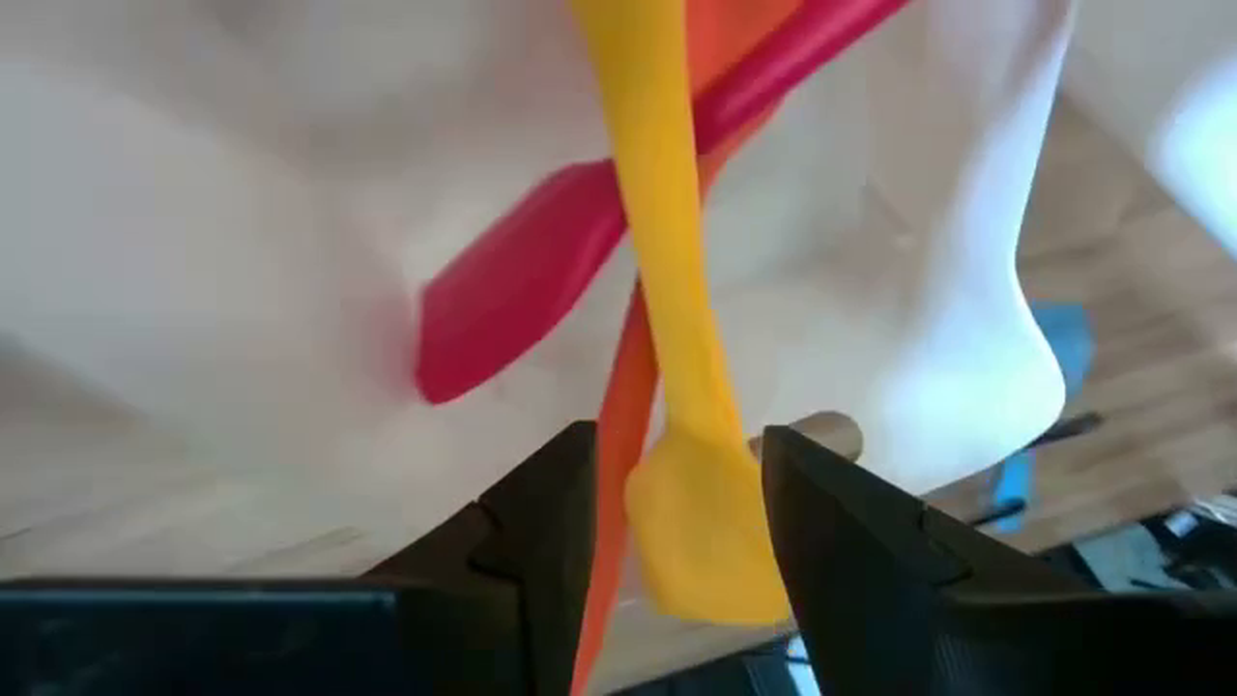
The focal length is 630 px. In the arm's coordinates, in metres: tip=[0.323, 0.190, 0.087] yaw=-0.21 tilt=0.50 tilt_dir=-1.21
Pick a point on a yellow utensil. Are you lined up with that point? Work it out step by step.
Yellow utensil: at (675, 387)
Spot straight below the gripper: (646, 387)
Gap right in the picture: about 0.004 m
Gap up in the picture: about 0.004 m
Picture right, in the arm's axes = (cos(yaw), sin(yaw)) = (cos(-0.21), sin(-0.21)) = (0.978, -0.208)
Picture up, in the arm's axes = (-sin(yaw), cos(yaw)) = (0.208, 0.978)
Move = gap right * picture right + gap up * picture up = 0.004 * (0.978, -0.208) + 0.004 * (0.208, 0.978) = (0.005, 0.003) m
New position = tip + move = (0.323, 0.190) + (0.005, 0.003) = (0.328, 0.193) m
Distance to move = sqrt(0.005^2 + 0.003^2) = 0.006 m
Lined up (within 0.02 m)? 0.006 < 0.02, so yes
